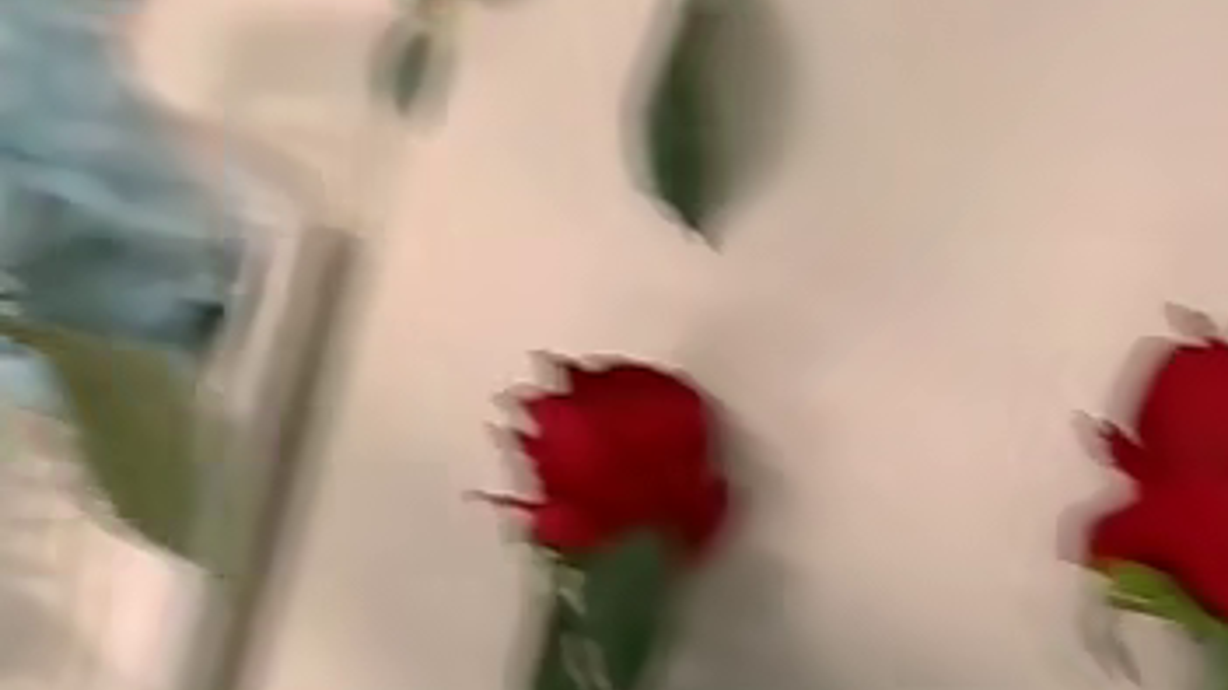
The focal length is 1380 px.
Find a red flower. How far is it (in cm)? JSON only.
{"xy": [610, 450], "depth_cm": 42.1}
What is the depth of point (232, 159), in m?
0.632
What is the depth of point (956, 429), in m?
0.397
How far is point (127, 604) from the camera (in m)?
0.798
